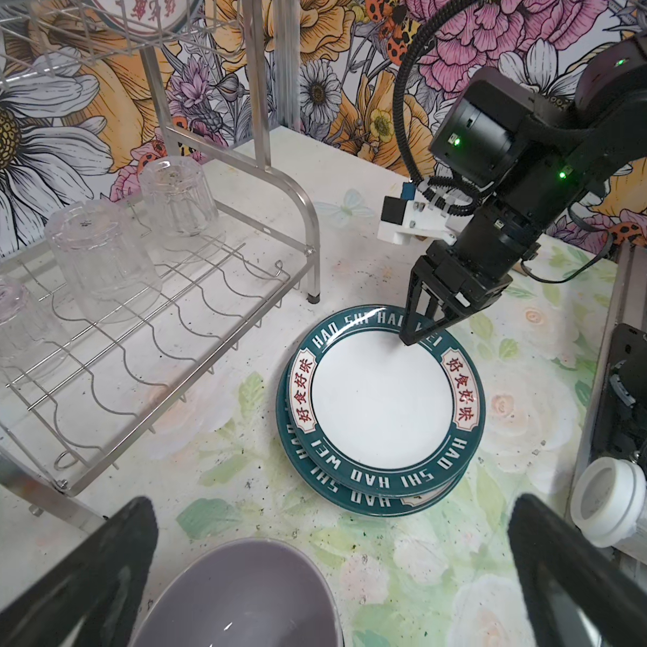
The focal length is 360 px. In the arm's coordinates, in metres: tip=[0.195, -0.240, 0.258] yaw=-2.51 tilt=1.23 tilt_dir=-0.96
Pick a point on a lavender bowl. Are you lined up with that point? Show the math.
Lavender bowl: at (245, 593)
Spot straight below the gripper: (317, 616)
Gap right in the image: about -0.049 m
Gap up in the image: about 0.015 m
Image right, in the arm's axes = (cos(yaw), sin(yaw)) = (cos(-2.51), sin(-2.51)) = (-0.807, -0.590)
Image up, in the arm's axes = (-sin(yaw), cos(yaw)) = (0.590, -0.807)
Move = gap right * image right + gap up * image up = -0.049 * (-0.807, -0.590) + 0.015 * (0.590, -0.807) = (0.048, 0.017) m
Goal = tip + move = (0.195, -0.240) + (0.048, 0.017) = (0.243, -0.223) m
Distance to move = sqrt(0.048^2 + 0.017^2) = 0.051 m
Lined up (within 0.02 m)? 0.051 >= 0.02, so no
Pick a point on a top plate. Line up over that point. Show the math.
Top plate: at (379, 403)
Spot straight below the gripper: (317, 616)
Gap right in the image: about 0.065 m
Gap up in the image: about 0.178 m
Image right, in the arm's axes = (cos(yaw), sin(yaw)) = (cos(-2.51), sin(-2.51)) = (-0.807, -0.590)
Image up, in the arm's axes = (-sin(yaw), cos(yaw)) = (0.590, -0.807)
Move = gap right * image right + gap up * image up = 0.065 * (-0.807, -0.590) + 0.178 * (0.590, -0.807) = (0.053, -0.182) m
Goal = tip + move = (0.195, -0.240) + (0.053, -0.182) = (0.248, -0.422) m
Distance to move = sqrt(0.053^2 + (-0.182)^2) = 0.190 m
Lined up to begin with (within 0.02 m)? 0.190 >= 0.02, so no
